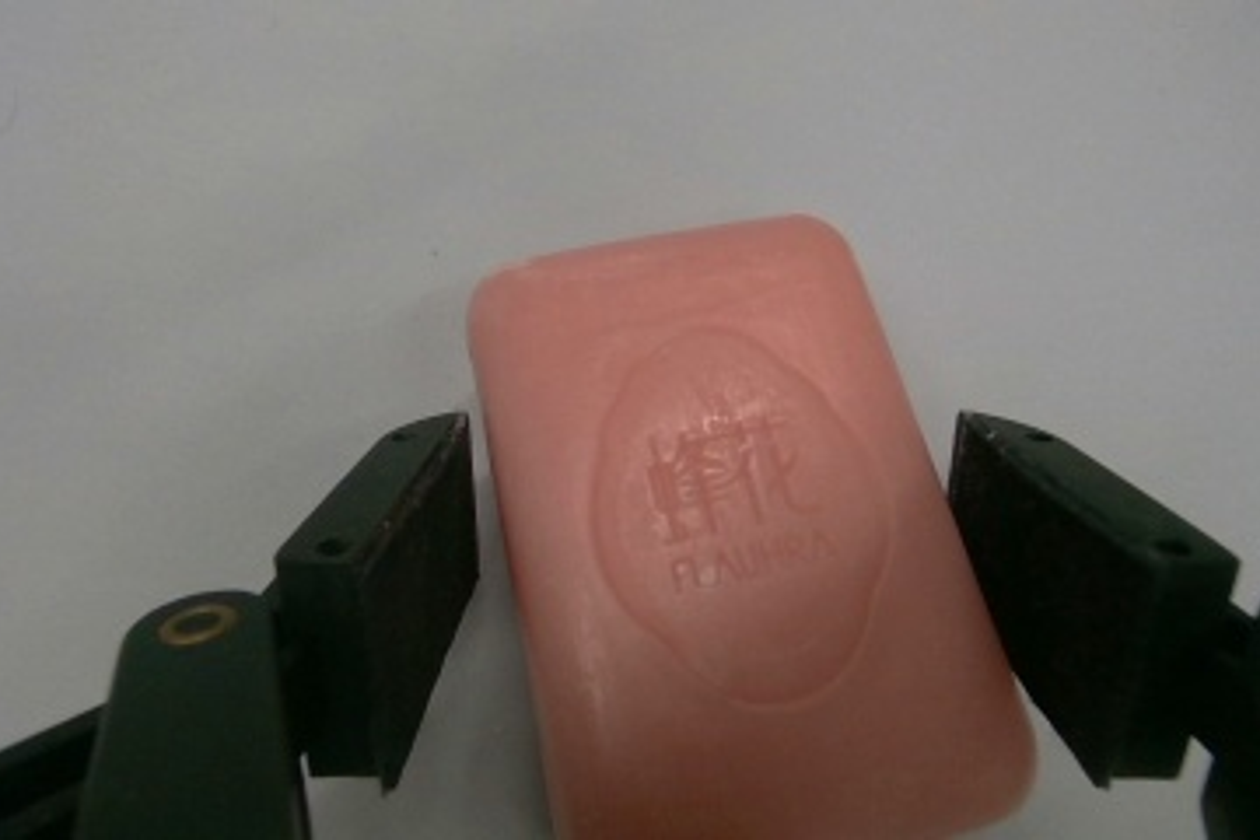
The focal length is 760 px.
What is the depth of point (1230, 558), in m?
0.062
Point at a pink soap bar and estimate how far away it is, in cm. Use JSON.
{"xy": [775, 691], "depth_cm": 8.1}
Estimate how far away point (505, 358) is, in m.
0.093
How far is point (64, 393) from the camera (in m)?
0.117
